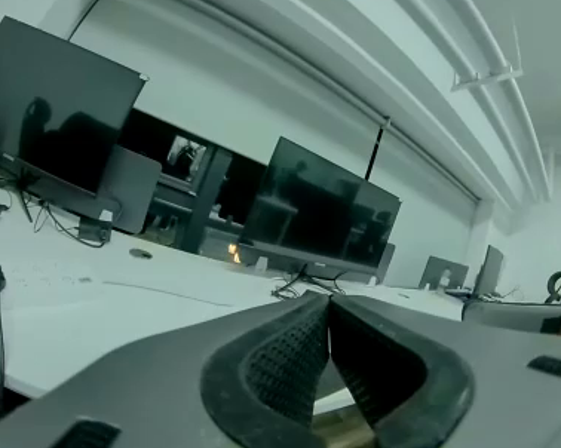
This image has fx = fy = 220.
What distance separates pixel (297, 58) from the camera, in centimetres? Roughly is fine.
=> 93 cm
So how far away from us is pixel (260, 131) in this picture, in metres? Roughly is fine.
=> 1.01 m
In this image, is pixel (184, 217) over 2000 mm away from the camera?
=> Nope
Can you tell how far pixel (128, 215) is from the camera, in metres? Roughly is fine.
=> 0.65 m
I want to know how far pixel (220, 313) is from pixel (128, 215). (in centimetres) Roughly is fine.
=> 43 cm
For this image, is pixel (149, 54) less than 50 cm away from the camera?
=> Nope
